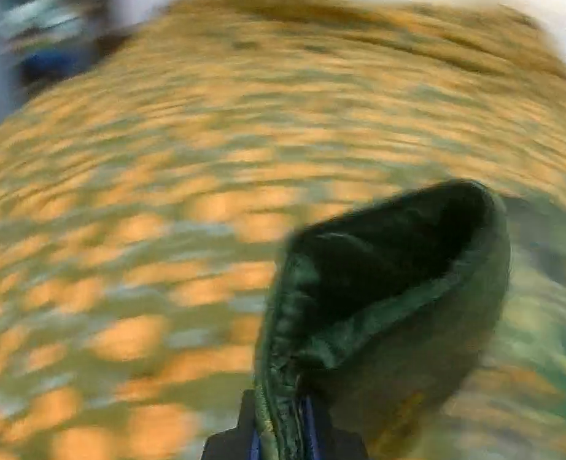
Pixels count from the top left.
| which farther pixel (170,435) vs pixel (399,147) | Pixel (399,147). |
| pixel (204,144) vs pixel (210,397) nearer | Pixel (210,397). |
| pixel (20,439) range from camera | 0.227 m. |
| pixel (261,67) z distance from camera | 0.885 m. |
